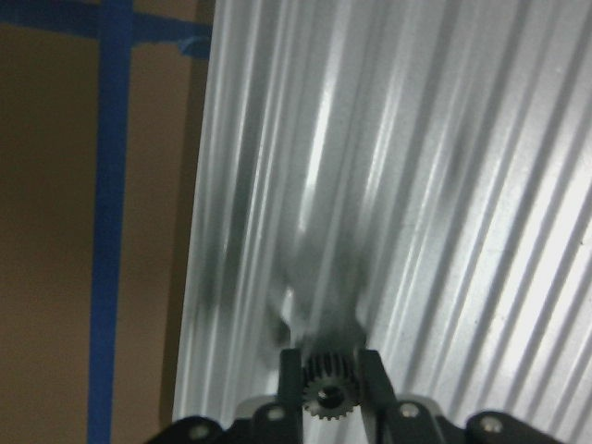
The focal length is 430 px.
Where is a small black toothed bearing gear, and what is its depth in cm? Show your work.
Position in the image: (331, 388)
Opposite edges: (331, 353), (331, 418)
Span in the image = 418 - 353 = 65 px
True span: about 2.2 cm
Distance from the camera = focal length * true span / span in the image = 430 * 2.2 / 65 = 14.6 cm
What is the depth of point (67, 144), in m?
0.142
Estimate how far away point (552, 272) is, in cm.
14.8
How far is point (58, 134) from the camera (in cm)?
14.1
